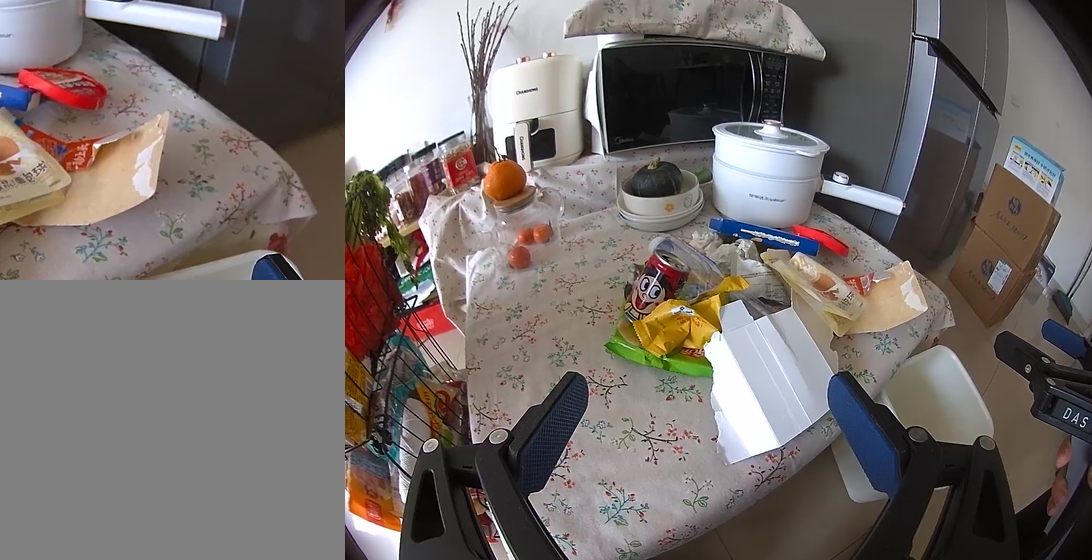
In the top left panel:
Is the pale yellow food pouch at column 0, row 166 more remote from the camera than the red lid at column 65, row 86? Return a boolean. False
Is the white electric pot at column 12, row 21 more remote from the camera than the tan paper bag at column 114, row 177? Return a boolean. True
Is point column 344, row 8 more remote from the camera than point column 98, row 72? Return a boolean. True
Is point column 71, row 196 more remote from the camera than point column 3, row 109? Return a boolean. False
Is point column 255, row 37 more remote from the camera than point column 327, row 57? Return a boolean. False
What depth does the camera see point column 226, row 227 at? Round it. I'd estimate 15 inches.
